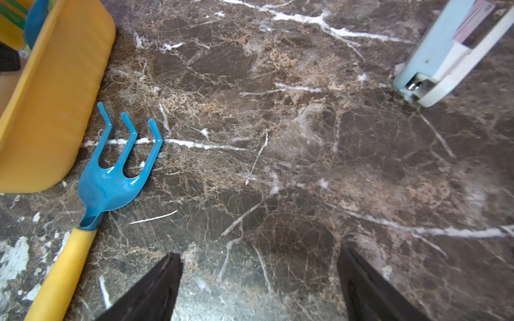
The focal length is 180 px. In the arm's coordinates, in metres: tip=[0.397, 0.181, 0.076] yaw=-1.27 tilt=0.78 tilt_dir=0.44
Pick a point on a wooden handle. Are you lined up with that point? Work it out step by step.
Wooden handle: at (50, 303)
Where the gripper would land if it went straight down: (270, 248)
Offset right in the image ≈ -0.183 m
Offset up in the image ≈ -0.042 m
Image right, in the arm's axes = (cos(yaw), sin(yaw)) = (cos(-1.27), sin(-1.27)) = (0.296, -0.955)
Image up, in the arm's axes = (-sin(yaw), cos(yaw)) = (0.955, 0.296)
Move = offset right × image right + offset up × image up = -0.183 × (0.296, -0.955) + (-0.042) × (0.955, 0.296) = (-0.094, 0.162) m
Goal = tip + move = (0.397, 0.181) + (-0.094, 0.162) = (0.303, 0.343) m
Length of the move = √((-0.094)² + 0.162²) = 0.187 m
Lined up (within 0.02 m)? 0.187 ≥ 0.02, so no
